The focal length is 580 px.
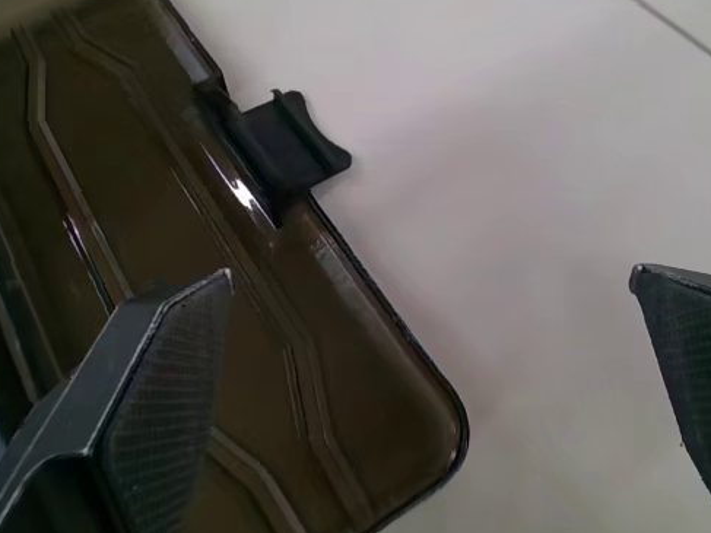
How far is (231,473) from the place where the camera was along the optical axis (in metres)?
0.14

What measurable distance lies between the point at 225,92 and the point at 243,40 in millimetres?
28

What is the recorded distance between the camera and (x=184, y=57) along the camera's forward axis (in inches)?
7.63

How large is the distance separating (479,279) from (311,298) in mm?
45

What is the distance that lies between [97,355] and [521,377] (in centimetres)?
9.9

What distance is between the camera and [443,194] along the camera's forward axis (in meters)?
0.17

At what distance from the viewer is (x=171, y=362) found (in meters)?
0.07

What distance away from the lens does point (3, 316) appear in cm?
15.2

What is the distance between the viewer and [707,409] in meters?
0.08

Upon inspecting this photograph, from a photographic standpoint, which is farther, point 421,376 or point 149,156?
point 149,156

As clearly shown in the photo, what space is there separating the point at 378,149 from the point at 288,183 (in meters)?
0.03

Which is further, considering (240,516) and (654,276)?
(240,516)

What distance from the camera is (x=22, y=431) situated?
0.197 ft

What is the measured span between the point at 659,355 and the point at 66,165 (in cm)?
17.0

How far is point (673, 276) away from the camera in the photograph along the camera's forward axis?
9.1cm

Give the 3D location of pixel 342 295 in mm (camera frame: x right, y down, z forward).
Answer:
(-3, 8, 154)

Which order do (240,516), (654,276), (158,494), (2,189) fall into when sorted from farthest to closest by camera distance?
(2,189)
(240,516)
(654,276)
(158,494)

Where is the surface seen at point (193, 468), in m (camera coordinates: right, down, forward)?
(-0.023, 0.028, 0.080)

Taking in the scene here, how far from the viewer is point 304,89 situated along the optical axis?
0.627 feet

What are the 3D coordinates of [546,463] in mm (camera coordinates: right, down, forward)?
(40, 42, 122)

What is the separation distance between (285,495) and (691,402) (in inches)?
3.46

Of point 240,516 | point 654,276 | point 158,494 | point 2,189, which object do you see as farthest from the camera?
point 2,189

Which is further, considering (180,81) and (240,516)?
(180,81)
